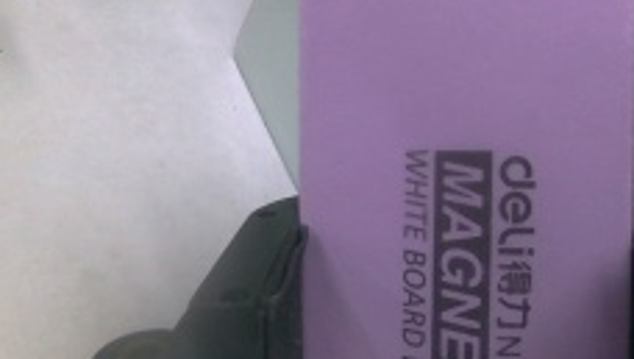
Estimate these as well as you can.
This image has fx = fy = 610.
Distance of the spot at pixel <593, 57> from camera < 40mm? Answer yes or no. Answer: no
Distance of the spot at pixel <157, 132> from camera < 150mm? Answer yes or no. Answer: no
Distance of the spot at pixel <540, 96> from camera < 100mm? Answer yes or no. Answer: yes
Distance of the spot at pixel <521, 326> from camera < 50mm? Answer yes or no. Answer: no
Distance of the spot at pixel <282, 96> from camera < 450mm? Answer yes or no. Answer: yes
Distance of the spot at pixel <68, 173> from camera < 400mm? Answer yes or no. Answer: yes
